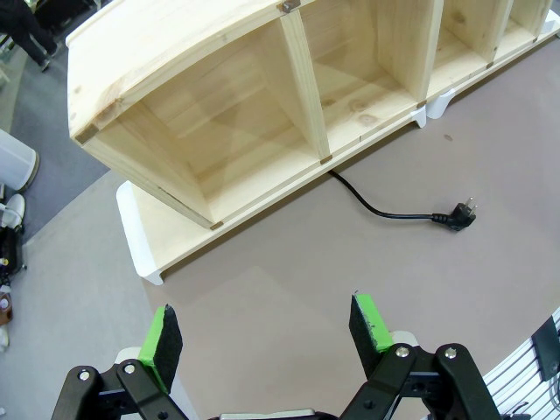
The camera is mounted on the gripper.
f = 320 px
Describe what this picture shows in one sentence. A pale wooden shelf unit with open compartments stands on a flat surface, with a black cable and plug coming out from under it and black gripper fingers with green edges in the foreground.
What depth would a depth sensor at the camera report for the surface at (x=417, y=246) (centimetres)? I'd estimate 44.9 centimeters.
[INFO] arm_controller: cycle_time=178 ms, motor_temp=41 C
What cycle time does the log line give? The log line gives a cycle time of 178 ms.
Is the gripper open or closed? The gripper is open.
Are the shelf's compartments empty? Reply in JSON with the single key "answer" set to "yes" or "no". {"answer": "yes"}
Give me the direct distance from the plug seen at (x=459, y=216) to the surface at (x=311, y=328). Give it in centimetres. ~27.7 centimeters
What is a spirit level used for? A spirit level is used to check whether a surface is perfectly horizontal or vertical.
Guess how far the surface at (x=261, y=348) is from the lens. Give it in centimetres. Maybe 45.9 centimeters.
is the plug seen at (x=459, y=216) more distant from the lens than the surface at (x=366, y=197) no
